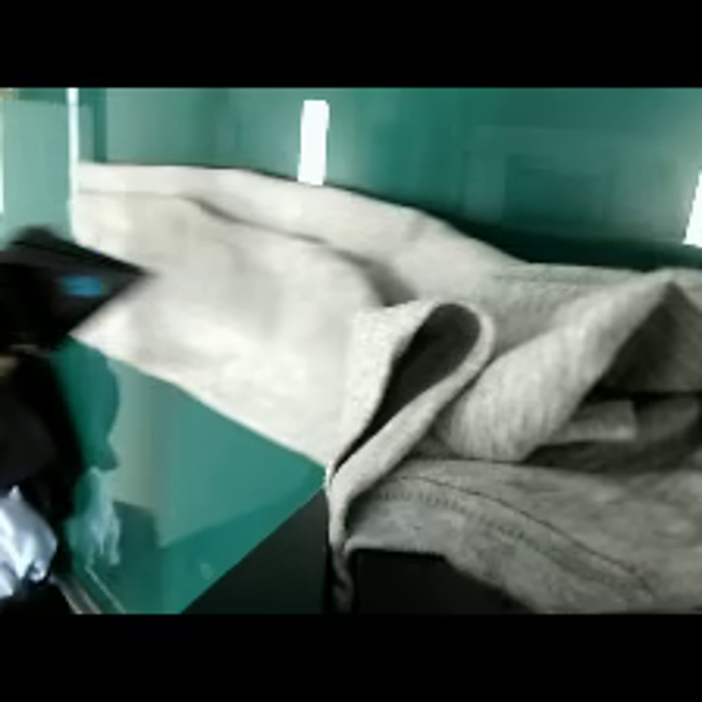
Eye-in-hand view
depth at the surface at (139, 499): 63.8 cm
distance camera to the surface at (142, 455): 61.4 cm
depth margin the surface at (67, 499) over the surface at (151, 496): 17.1 cm
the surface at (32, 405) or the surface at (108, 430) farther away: the surface at (32, 405)
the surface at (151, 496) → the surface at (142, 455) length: 3.6 cm
